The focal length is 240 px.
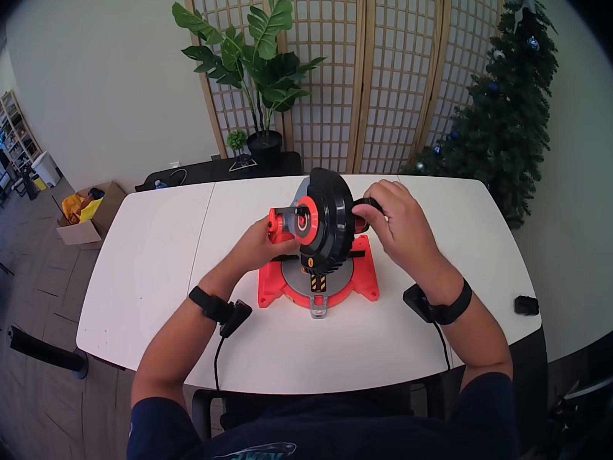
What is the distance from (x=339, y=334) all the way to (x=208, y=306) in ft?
0.89

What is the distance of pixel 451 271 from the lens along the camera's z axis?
10.04 inches

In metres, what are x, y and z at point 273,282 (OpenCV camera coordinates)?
(-0.067, 0.108, 0.473)

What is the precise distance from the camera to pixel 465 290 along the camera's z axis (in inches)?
10.02

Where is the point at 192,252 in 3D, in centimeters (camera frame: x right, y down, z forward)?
(-30.0, 5.8, 56.4)

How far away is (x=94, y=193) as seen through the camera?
53.99 inches

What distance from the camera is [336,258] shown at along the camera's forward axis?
0.28 meters

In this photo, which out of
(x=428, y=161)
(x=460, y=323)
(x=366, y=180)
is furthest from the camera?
(x=366, y=180)

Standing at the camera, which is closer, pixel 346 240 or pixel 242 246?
pixel 346 240

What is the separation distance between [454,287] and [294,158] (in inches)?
47.51

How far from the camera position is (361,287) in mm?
475

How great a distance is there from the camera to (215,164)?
1.32 m

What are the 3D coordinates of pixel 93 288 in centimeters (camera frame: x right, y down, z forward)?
(-64.4, 17.5, 47.6)

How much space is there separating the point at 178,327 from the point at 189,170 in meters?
1.27

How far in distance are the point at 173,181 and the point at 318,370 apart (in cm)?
120.4

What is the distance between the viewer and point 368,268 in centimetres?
48.1

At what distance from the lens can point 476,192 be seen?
0.66m

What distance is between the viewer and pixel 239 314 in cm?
36.9

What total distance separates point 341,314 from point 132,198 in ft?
2.61

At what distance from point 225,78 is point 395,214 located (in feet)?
2.89

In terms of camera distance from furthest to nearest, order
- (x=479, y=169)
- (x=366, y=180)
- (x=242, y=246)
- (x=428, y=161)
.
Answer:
(x=366, y=180), (x=428, y=161), (x=479, y=169), (x=242, y=246)

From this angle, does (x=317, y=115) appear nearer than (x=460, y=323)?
No
